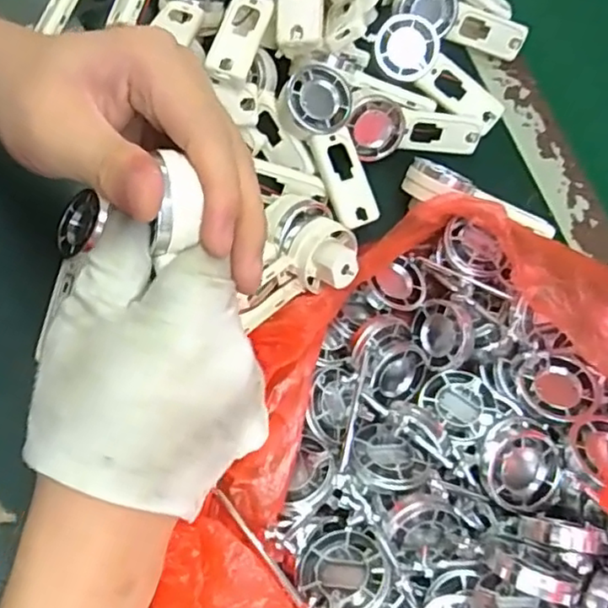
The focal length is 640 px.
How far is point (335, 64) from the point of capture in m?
0.372

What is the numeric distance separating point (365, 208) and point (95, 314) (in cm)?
18.6

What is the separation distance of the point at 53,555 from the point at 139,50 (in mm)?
183

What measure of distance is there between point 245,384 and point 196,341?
3.1cm

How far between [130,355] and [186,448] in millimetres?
40

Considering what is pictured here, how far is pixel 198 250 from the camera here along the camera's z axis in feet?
0.758

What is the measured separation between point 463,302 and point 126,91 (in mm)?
213

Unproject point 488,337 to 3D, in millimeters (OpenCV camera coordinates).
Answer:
(99, 17, 354)

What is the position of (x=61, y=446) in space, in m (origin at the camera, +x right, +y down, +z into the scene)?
(-0.084, 0.049, 0.219)

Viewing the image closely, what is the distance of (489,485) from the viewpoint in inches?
12.73

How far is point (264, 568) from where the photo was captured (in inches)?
10.67

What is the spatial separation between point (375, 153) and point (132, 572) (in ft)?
0.872

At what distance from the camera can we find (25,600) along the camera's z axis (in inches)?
8.65

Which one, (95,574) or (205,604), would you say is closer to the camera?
(95,574)

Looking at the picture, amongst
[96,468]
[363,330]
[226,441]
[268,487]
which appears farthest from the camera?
[363,330]

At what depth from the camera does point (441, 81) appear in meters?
0.405

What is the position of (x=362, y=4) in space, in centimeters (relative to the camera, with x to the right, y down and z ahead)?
(3.6, -18.5, 38.7)

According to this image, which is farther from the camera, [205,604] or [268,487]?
[268,487]

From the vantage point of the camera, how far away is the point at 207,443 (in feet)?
0.774

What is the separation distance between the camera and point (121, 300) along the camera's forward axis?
23.2 centimetres

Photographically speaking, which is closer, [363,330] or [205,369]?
[205,369]

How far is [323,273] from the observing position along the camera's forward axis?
0.339m

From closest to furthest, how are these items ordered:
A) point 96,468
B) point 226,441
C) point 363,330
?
1. point 96,468
2. point 226,441
3. point 363,330
